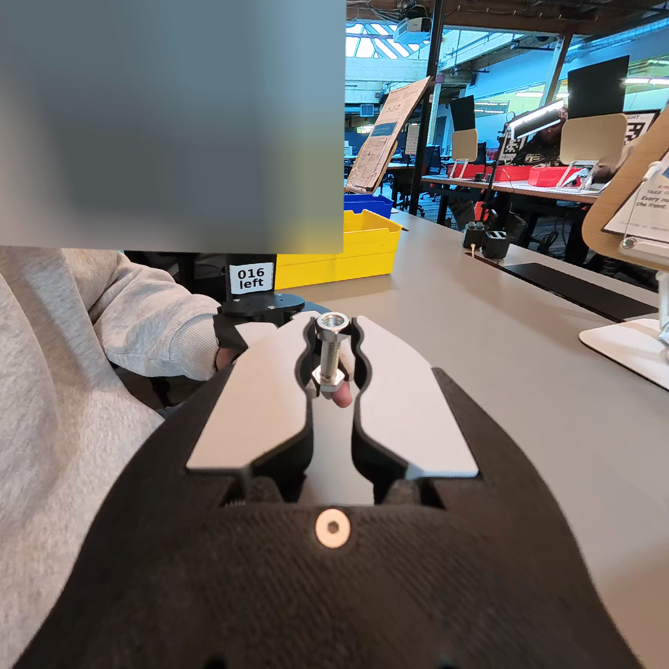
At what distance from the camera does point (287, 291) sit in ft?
1.861

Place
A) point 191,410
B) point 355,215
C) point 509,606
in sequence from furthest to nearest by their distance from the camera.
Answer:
1. point 355,215
2. point 191,410
3. point 509,606

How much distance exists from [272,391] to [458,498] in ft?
0.180

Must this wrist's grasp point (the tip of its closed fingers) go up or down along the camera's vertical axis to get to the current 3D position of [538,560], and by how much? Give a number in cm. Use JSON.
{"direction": "down", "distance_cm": 4.8}

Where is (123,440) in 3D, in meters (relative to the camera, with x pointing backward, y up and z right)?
(-0.262, -0.100, -0.197)

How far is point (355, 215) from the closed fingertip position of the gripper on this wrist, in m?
0.654

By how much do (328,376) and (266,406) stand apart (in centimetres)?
7.4

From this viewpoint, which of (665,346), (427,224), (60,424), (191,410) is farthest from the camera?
(427,224)

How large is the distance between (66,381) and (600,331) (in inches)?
25.81

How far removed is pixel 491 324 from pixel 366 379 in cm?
42.4

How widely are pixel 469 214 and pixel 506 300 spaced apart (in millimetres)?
3450

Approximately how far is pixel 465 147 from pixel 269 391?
10.204 feet

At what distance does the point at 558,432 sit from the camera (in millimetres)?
274

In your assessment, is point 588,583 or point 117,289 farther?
point 117,289

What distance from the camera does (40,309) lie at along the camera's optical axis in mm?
248

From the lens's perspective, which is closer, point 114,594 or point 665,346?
point 114,594

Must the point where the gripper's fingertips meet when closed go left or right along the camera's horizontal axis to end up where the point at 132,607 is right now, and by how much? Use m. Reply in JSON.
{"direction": "left", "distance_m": 0.029}

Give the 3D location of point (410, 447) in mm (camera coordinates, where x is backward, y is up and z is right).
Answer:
(-70, -28, 19)

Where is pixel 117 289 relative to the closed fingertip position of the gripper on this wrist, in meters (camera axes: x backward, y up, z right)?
(-0.202, 0.048, -0.269)

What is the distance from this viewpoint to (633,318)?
0.444 meters

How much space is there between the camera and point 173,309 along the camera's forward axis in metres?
0.321

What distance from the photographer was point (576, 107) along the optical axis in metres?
1.527

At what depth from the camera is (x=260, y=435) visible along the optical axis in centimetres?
7.2

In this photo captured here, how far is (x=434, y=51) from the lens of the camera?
1.256 meters

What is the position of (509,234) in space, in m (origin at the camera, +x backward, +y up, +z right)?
(-0.702, 0.250, 0.438)

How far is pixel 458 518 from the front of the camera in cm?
5.6

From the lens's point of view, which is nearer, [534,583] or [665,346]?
[534,583]
